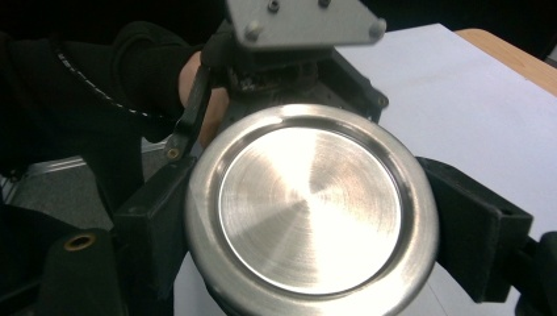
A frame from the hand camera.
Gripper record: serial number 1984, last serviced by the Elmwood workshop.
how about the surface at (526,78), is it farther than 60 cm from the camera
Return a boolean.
false
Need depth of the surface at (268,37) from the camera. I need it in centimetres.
10.8
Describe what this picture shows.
A round, brushed metal object is held between the dark jaws of a gripper above a white surface, with a person's hand and dark sleeve behind it.
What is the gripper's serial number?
The gripper's serial number is 1984.
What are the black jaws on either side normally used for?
They are used for gripping and holding objects.
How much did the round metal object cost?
Can't tell from the photo.
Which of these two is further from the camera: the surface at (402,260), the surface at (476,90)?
surface at (476,90)
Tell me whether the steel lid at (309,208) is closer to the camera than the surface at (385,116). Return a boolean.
true
